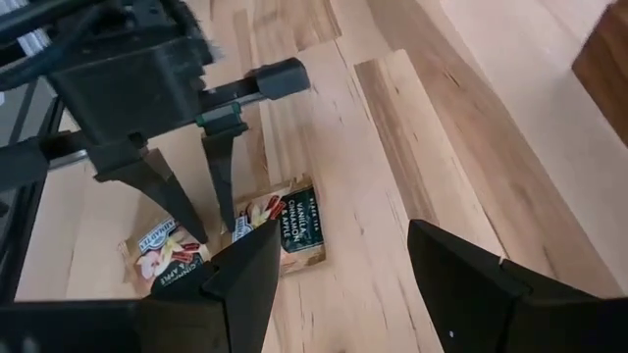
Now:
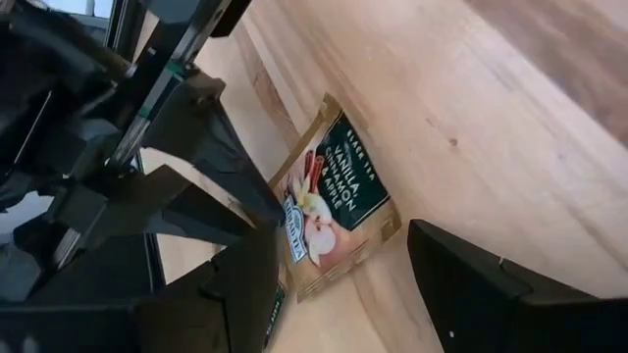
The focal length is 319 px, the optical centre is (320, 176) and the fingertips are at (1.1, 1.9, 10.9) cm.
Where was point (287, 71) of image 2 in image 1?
[279, 141]
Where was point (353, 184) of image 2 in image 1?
[302, 228]
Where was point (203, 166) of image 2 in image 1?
[214, 169]
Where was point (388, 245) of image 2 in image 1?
[307, 269]
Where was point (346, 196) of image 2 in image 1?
[295, 232]
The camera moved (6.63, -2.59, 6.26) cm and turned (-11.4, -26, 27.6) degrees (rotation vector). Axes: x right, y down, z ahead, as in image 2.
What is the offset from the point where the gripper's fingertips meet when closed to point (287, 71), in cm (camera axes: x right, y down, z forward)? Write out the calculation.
In image 1: (279, 141)
Lens distortion: small
With the camera's turn undone = (279, 141) rotated by (11.4, 26, -27.6) degrees = (394, 62)
Shift in x = 394 − 287 = 107 px
Pixels from centre = 394 − 320 = 74 px
Depth = (focal length × move right − pixels from centre × move ahead) ÷ shift = (319 × 6.63 − 74 × 6.26) ÷ 107 = (2114.97 − 463.24) ÷ 107 = 1651.73 ÷ 107 = 15.4 cm
Right of the camera = (x − centre x) × depth ÷ focal length = (287 − 320) × 15.4 ÷ 319 = -1.6 cm
Down from the camera = (y − centre y) × depth ÷ focal length = (71 − 176) × 15.4 ÷ 319 = -5.1 cm
From the fingertips = (right, down, depth) − fingertips = (-1.6, -5.1, 15.4) − (1.1, 1.9, 10.9) = (-2.7, -7.0, 4.5) cm
Between the fingers? no
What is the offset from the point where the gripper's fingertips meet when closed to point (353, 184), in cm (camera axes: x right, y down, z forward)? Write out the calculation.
In image 1: (302, 228)
Lens distortion: small
With the camera's turn undone = (302, 228) rotated by (11.4, 26, -27.6) degrees = (461, 133)
Shift in x = 461 − 353 = 108 px
Pixels from centre = 461 − 320 = 141 px
Depth = (focal length × move right − pixels from centre × move ahead) ÷ shift = (319 × 6.63 − 141 × 6.26) ÷ 108 = (2114.97 − 882.66) ÷ 108 = 1232.31 ÷ 108 = 11.4 cm
Right of the camera = (x − centre x) × depth ÷ focal length = (353 − 320) × 11.4 ÷ 319 = 1.2 cm
Down from the camera = (y − centre y) × depth ÷ focal length = (184 − 176) × 11.4 ÷ 319 = 0.3 cm
From the fingertips = (right, down, depth) − fingertips = (1.2, 0.3, 11.4) − (1.1, 1.9, 10.9) = (0.1, -1.6, 0.5) cm
Between the fingers? maybe
